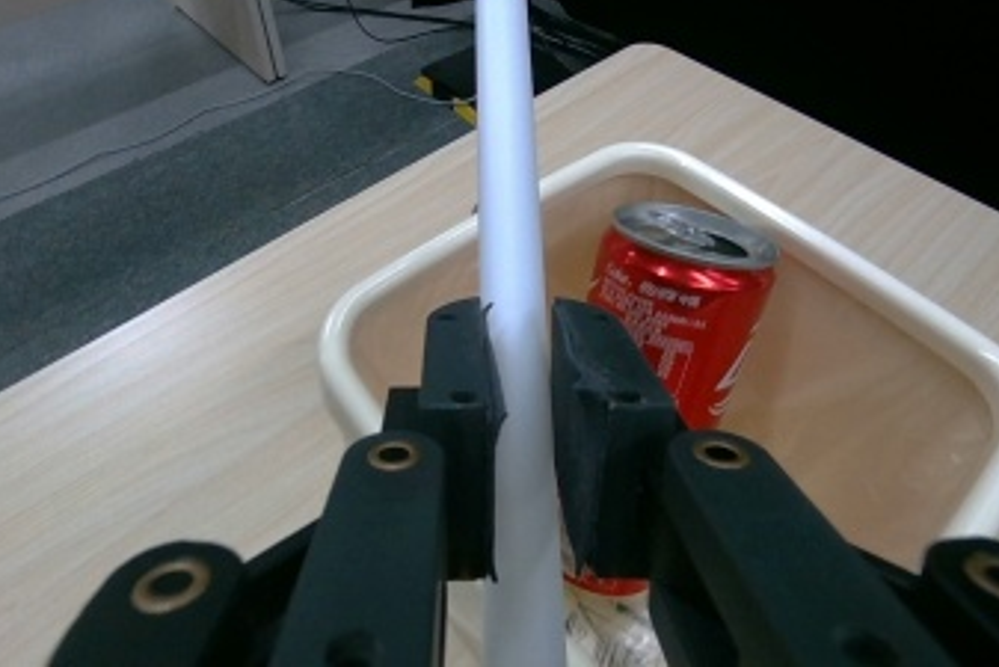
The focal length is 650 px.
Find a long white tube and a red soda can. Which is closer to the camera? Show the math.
Long white tube: at (526, 594), depth: about 8.4 cm
Red soda can: at (683, 262), depth: about 19.2 cm
Comparison: 8.4 < 19.2
Answer: long white tube
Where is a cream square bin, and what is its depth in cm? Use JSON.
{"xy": [890, 404], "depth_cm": 21.6}
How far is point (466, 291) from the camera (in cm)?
23.1
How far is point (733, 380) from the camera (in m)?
0.213
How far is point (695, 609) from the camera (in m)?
0.069
